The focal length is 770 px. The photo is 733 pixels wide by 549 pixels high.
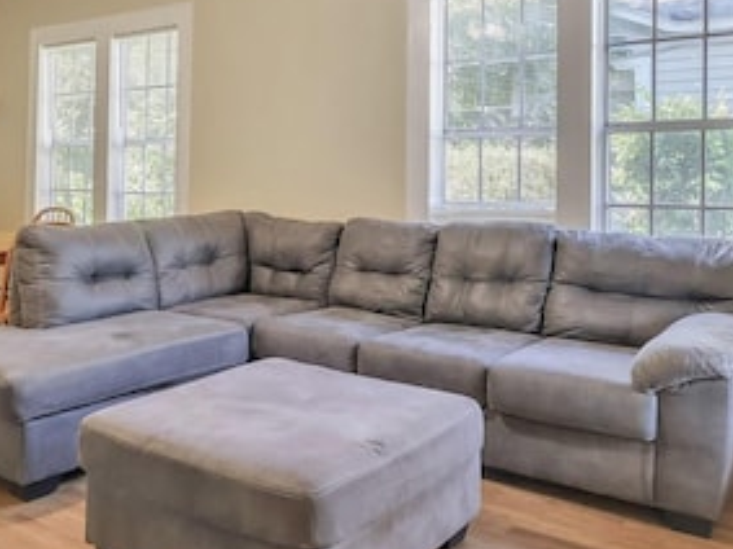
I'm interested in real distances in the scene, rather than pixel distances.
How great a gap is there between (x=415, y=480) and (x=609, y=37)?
2447mm

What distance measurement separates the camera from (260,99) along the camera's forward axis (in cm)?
491

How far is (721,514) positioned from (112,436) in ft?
6.66

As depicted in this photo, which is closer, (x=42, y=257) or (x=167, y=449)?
(x=167, y=449)

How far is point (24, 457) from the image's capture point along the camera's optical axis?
2849 mm

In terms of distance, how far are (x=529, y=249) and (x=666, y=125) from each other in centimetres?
85

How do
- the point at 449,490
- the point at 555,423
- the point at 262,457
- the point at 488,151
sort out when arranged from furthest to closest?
1. the point at 488,151
2. the point at 555,423
3. the point at 449,490
4. the point at 262,457

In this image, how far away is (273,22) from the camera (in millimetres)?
4789

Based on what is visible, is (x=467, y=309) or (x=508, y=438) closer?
(x=508, y=438)

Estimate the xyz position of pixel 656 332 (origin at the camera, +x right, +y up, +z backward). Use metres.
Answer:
(1.15, -0.22, -3.19)

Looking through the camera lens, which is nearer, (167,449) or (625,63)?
(167,449)

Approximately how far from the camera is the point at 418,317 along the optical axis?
12.5 feet

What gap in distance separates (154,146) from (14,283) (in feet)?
7.67

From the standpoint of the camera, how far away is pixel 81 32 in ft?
19.1

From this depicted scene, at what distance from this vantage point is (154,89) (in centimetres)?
555

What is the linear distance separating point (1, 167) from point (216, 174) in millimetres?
2492

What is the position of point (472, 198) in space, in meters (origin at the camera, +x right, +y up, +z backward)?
(0.57, 0.43, -4.20)

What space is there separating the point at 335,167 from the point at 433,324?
138 centimetres

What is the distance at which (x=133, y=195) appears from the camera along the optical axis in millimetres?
5795

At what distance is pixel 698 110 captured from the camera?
3.48 metres

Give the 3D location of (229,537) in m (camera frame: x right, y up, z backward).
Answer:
(-0.36, -0.67, -2.10)

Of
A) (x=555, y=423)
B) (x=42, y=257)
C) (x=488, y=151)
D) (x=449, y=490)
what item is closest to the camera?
(x=449, y=490)

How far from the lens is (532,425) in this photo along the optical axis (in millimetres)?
2965
